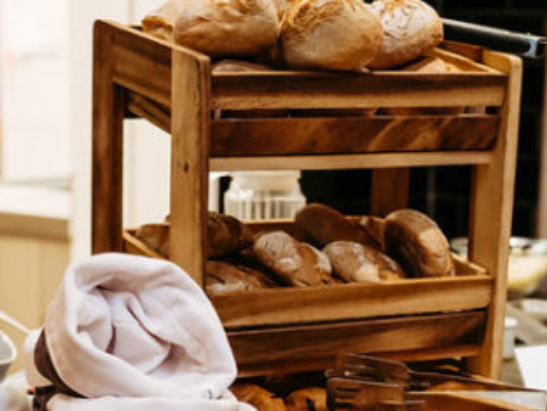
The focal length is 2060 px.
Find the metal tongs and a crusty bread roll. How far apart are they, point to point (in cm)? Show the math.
Metal tongs: pixel (434, 390), depth ~ 215.9 cm
Crusty bread roll: pixel (228, 23), depth ~ 204.5 cm
Gap across the image ~ 42.0 cm
Depth gap = 215.9 - 204.5 = 11.4 cm
Distance = sqrt(gap across the image**2 + depth gap**2) = sqrt(42.0**2 + 11.4**2) = 43.5 cm
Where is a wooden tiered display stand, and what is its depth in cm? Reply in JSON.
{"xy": [341, 312], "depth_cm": 217.3}
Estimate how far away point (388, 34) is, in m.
2.165
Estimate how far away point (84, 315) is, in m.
1.949
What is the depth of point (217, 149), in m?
2.062
